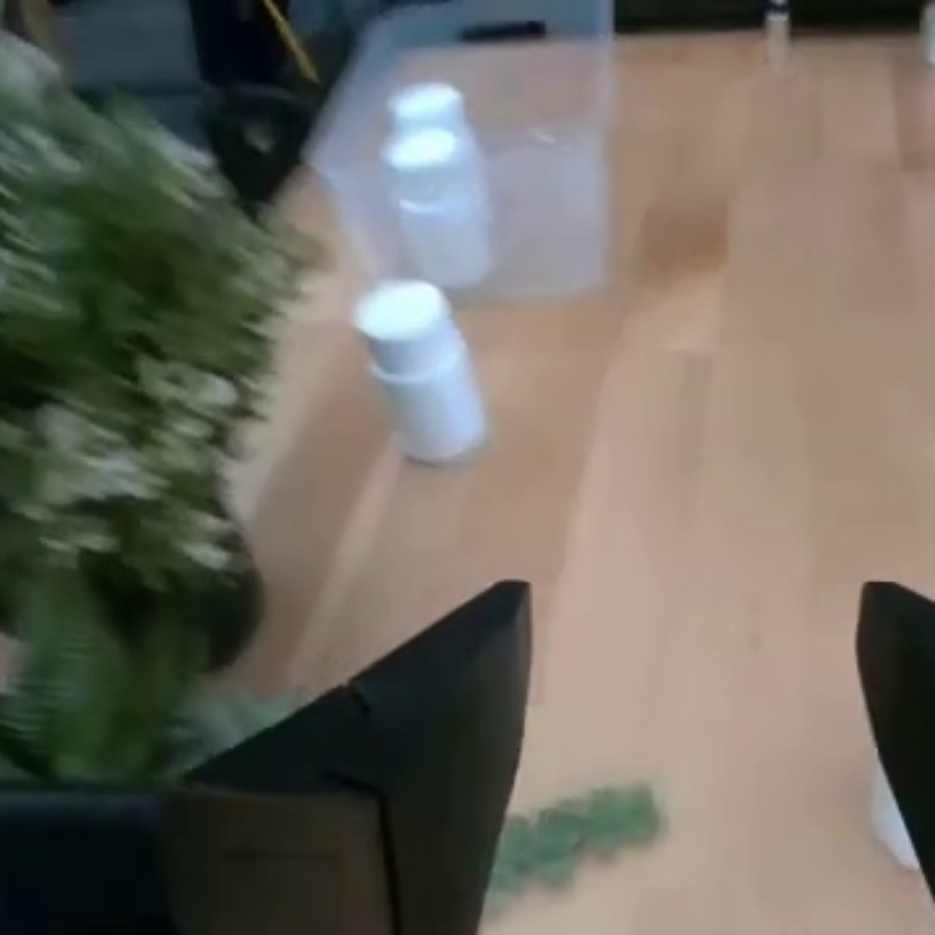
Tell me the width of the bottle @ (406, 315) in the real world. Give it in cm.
3.9
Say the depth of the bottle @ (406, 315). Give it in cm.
32.5
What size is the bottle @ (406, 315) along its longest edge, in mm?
79
